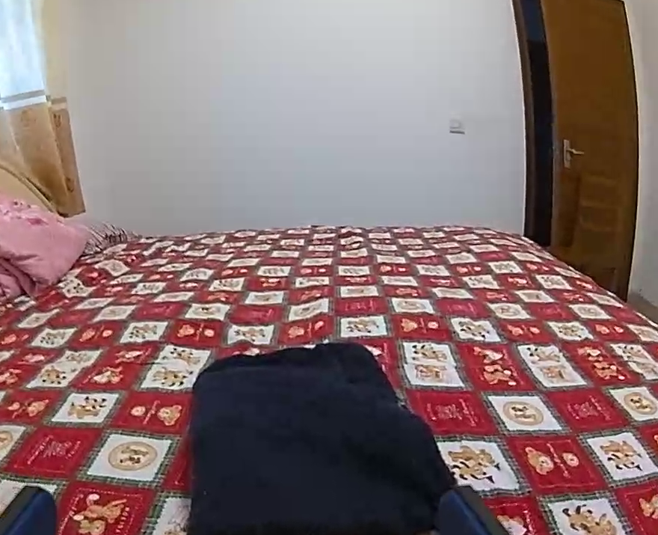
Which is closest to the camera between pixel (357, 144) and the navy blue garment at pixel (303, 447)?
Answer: The navy blue garment at pixel (303, 447)
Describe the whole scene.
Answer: A bed with a red and white checked cover printed with teddy bears fills most of the view, and a folded dark cloth item lies on it near the camera. Pink bedding and a curtain are on the left, and a plain pale wall is behind the bed. A brown door stands on the right, and the tips of a gripper show at the bottom edge.
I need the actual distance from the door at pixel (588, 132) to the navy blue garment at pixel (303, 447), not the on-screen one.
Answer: 8.6 ft
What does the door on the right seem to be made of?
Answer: Brown wood
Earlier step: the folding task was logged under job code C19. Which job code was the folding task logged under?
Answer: The folding task was logged under job code C19.
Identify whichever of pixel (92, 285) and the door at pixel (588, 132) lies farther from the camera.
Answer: The door at pixel (588, 132)
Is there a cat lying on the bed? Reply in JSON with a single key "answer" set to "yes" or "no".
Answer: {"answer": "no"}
